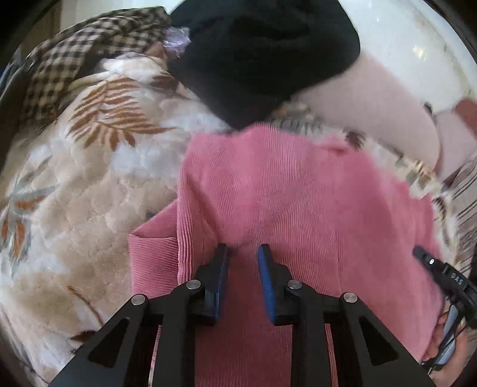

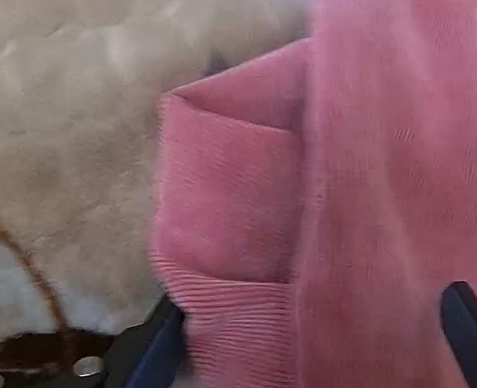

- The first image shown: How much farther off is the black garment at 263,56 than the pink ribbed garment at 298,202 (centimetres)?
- 8.8 cm
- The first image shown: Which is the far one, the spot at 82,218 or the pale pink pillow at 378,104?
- The pale pink pillow at 378,104
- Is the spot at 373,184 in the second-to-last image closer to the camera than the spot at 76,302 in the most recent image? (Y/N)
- N
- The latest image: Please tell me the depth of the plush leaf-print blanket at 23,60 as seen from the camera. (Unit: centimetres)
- 13.5 cm
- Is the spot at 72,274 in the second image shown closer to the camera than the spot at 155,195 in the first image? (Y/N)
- Y
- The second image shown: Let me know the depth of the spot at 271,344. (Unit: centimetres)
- 10.7 cm
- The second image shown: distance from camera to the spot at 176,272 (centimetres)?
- 11.2 cm
